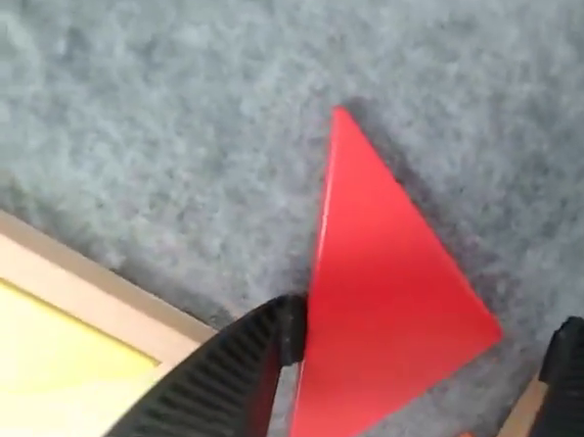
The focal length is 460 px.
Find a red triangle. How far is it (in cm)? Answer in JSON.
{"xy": [399, 319], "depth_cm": 11.3}
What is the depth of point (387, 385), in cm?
12.0
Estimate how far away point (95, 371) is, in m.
0.112
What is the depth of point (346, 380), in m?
0.119
